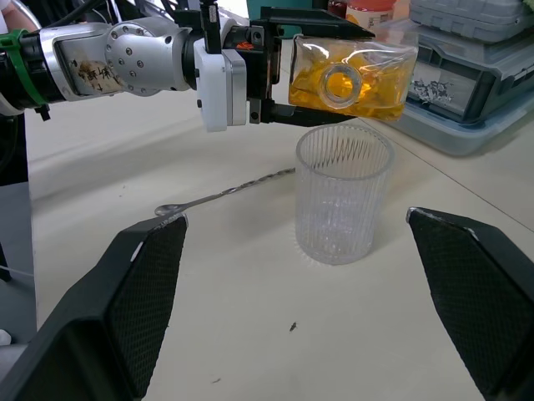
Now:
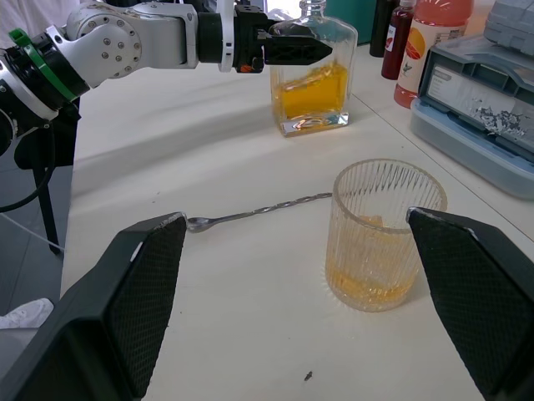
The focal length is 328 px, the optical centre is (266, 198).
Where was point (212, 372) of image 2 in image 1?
[203, 338]
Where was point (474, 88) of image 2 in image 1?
hidden
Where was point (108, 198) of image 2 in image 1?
[72, 197]
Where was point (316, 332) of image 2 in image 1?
[295, 289]
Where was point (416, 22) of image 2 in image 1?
[351, 9]
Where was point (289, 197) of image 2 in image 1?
[253, 177]
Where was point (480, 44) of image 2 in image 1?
[407, 26]
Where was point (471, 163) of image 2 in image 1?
[411, 130]
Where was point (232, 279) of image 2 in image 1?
[210, 255]
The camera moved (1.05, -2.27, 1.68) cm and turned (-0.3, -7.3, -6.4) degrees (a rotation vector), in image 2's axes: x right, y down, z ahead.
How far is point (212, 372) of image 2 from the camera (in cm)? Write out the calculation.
In image 1: (203, 338)
Lens distortion: small
Without the rotation = (203, 338) rotated by (0.3, 7.3, 6.4) degrees = (231, 328)
Disparity in y = 328 - 372 = -44 px
Pixels from centre = 328 - 198 = 130 px
Depth = (focal length * move down - pixels from centre * move ahead) / disparity = (328 * (-2.27) - 130 * 1.68) / (-44) = (-744.56 - 218.4) / (-44) = -962.96 / (-44) = 21.9 cm
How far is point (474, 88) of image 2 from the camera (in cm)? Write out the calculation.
In image 1: hidden, so can't triangulate
Depth ~ 33.1 cm
